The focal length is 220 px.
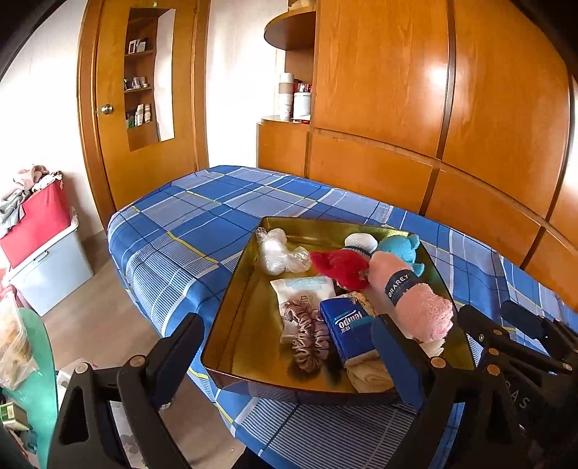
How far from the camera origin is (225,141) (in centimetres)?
151.1

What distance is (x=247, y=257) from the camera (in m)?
0.297

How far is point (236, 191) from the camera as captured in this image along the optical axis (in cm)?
57.3

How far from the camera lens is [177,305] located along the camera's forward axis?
0.273 meters

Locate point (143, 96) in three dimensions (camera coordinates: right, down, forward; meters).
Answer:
(-1.477, -1.586, 1.486)

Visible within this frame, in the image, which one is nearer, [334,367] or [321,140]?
[334,367]

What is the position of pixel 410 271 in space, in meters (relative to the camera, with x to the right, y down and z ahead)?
(0.134, 0.022, 0.215)

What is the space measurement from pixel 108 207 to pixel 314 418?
166.9cm

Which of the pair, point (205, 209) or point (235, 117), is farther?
point (235, 117)

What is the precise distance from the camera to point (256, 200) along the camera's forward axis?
53.0 centimetres

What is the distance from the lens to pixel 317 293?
0.258 meters

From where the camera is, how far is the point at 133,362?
0.063 meters

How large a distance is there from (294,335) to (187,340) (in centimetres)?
13.7

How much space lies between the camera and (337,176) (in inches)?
24.86

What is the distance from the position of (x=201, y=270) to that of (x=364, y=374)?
0.254 m

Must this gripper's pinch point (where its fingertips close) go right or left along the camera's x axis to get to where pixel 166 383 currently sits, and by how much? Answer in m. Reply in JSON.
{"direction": "left", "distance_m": 0.046}

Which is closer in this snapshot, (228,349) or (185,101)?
(228,349)

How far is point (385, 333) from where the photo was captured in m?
0.093

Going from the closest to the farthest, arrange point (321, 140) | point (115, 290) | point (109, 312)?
point (321, 140) < point (109, 312) < point (115, 290)

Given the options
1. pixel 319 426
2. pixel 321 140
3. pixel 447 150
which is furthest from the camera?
pixel 321 140

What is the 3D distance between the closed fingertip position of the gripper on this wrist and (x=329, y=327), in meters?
0.096

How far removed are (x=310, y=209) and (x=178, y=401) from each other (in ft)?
2.428

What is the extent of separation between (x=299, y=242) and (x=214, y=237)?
0.512 feet

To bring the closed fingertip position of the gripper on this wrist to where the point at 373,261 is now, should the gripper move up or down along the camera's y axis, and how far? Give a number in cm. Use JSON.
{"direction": "up", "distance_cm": 2.3}

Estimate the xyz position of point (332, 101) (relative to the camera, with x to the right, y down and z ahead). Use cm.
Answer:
(12.6, -42.6, 51.4)

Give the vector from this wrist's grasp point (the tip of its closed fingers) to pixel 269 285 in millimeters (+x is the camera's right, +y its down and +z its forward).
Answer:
(-25, 13, 175)

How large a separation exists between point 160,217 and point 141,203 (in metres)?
0.142
